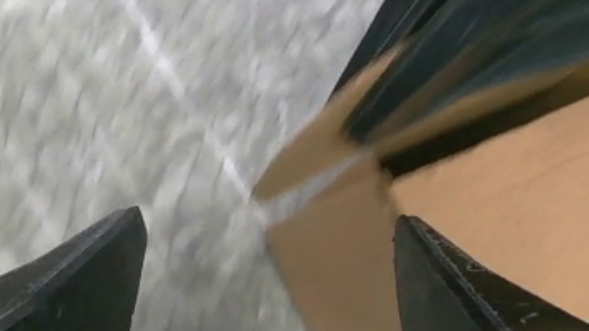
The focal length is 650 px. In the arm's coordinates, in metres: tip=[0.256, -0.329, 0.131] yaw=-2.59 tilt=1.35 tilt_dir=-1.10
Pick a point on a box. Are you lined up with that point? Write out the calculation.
Box: pixel (558, 177)
Going straight down, the gripper lands at: (183, 323)
Offset right in the picture ≈ 0.089 m
Offset up in the picture ≈ 0.029 m
Picture right, in the arm's axes = (cos(yaw), sin(yaw)) = (cos(-2.59), sin(-2.59)) = (-0.852, -0.524)
Picture up, in the arm's axes = (-sin(yaw), cos(yaw)) = (0.524, -0.852)
Move = offset right * picture right + offset up * picture up = 0.089 * (-0.852, -0.524) + 0.029 * (0.524, -0.852) = (-0.061, -0.071) m
Target = tip + move = (0.256, -0.329) + (-0.061, -0.071) = (0.195, -0.400) m
Distance to move = sqrt((-0.061)^2 + (-0.071)^2) = 0.094 m
Lined up (within 0.02 m)? 0.094 >= 0.02, so no
